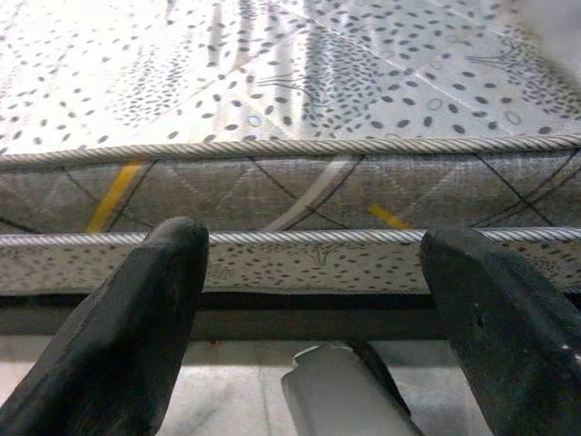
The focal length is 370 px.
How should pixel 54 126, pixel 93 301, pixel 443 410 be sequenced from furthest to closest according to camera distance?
1. pixel 443 410
2. pixel 54 126
3. pixel 93 301

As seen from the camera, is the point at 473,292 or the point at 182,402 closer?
the point at 473,292

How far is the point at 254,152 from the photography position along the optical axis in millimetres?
234

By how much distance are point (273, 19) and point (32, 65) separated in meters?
0.201

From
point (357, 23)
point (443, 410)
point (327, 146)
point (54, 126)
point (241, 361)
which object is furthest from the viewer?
point (241, 361)

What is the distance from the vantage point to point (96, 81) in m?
0.279

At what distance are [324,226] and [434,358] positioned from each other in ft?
1.279

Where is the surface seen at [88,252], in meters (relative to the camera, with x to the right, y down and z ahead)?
(-0.169, 0.027, 0.304)

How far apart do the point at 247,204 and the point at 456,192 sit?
5.40 inches

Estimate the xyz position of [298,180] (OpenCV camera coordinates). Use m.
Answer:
(0.004, -0.025, 0.239)

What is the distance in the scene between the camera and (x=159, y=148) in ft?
0.784

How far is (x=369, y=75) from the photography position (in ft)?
0.828

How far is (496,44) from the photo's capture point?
260 mm

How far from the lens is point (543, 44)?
10.05 inches

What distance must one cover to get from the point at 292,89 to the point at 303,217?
8.8cm

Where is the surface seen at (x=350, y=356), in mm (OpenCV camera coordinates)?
(45, 105, 282)

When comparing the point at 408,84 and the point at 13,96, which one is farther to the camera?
the point at 13,96

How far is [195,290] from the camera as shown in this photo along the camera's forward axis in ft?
0.306

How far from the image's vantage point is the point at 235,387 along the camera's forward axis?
55.3 cm

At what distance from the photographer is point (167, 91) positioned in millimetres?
263

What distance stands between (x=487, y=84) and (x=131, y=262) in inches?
9.78

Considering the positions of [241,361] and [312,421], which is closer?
[312,421]

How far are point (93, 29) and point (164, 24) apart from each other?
2.60 inches
